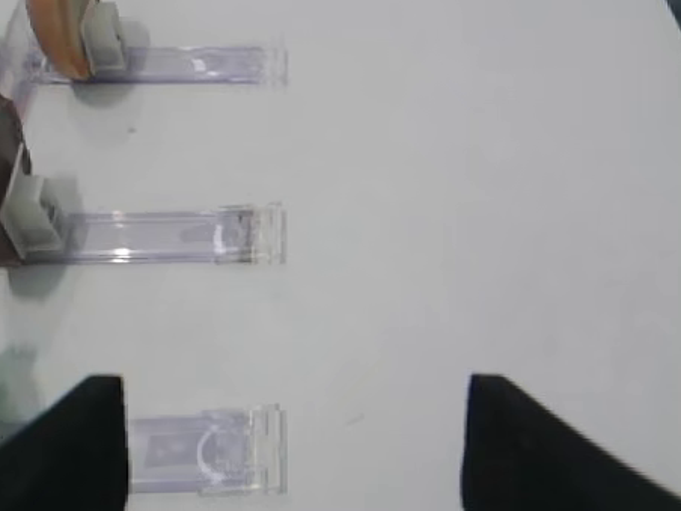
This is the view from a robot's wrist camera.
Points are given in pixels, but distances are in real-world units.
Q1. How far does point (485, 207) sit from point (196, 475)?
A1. 0.218 m.

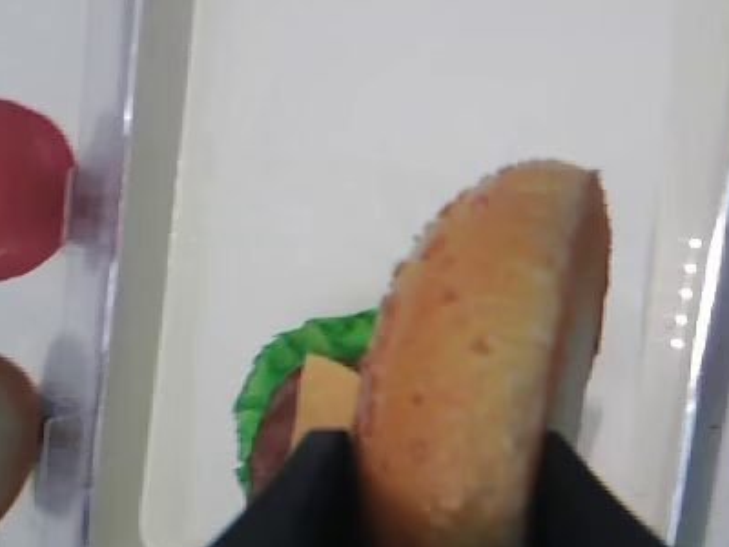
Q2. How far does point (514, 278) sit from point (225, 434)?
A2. 0.323 m.

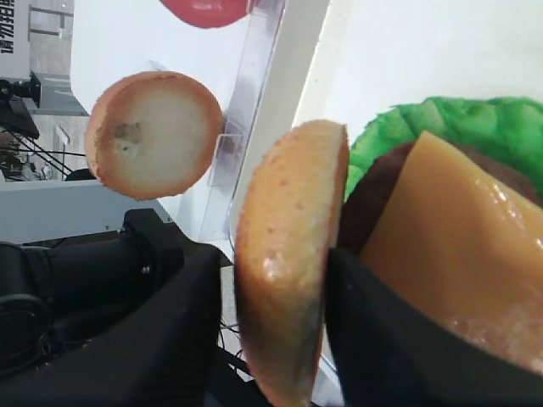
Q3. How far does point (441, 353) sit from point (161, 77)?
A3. 0.243 m.

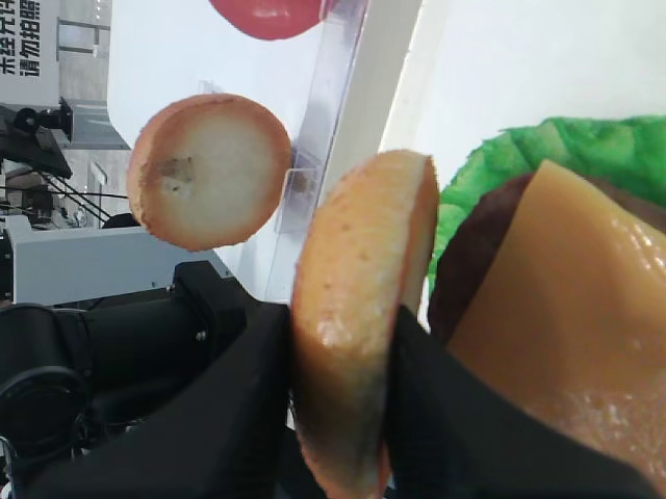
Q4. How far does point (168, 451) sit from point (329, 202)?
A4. 0.067 m.

